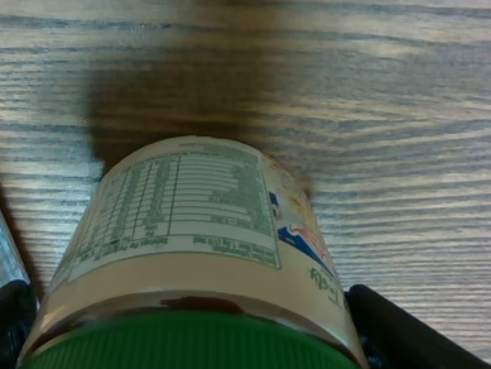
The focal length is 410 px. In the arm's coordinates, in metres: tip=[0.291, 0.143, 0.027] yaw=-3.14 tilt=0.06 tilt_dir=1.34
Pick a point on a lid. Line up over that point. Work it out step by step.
Lid: at (179, 346)
Spot straight below the gripper: (193, 213)
Gap right in the image: about -0.001 m
Gap up in the image: about 0.025 m (measured parallel to the ground, though from here the point appears below the landing spot)
Image right, in the arm's axes = (cos(yaw), sin(yaw)) = (cos(-3.14), sin(-3.14)) = (-1.000, -0.002)
Image up, in the arm's axes = (-sin(yaw), cos(yaw)) = (0.002, -1.000)
Move = gap right * image right + gap up * image up = -0.001 * (-1.000, -0.002) + 0.025 * (0.002, -1.000) = (0.001, -0.025) m
Target = tip + move = (0.291, 0.143) + (0.001, -0.025) = (0.292, 0.118) m
Length of the move = sqrt(0.001^2 + (-0.025)^2) = 0.025 m
Already lined up (within 0.02 m)? 0.025 >= 0.02, so no
